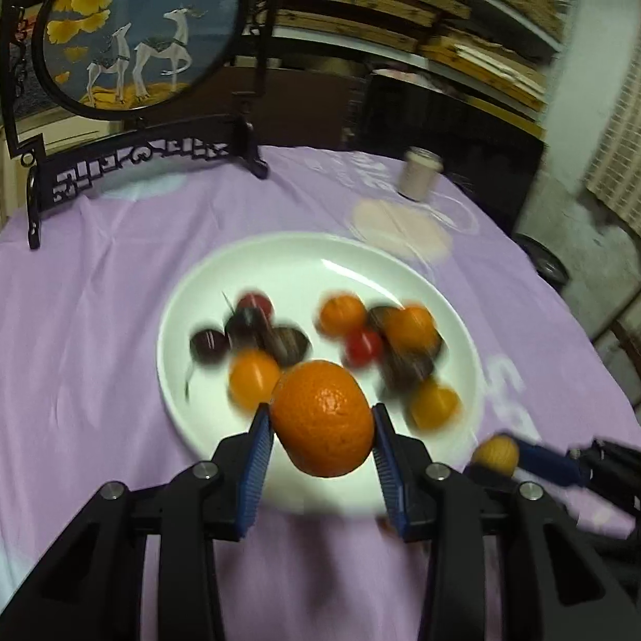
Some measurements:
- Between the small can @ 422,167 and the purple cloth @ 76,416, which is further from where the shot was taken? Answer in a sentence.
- Comparing the purple cloth @ 76,416 with the small can @ 422,167, the object at greater depth is the small can.
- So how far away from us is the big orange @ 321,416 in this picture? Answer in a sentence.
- The big orange @ 321,416 sits 9.8 cm from the camera.
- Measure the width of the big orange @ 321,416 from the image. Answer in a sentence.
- Side to side, the width of the big orange @ 321,416 is about 3.3 cm.
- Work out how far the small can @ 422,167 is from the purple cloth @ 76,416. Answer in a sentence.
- The vector from the small can @ 422,167 to the purple cloth @ 76,416 has a length of 57.2 cm.
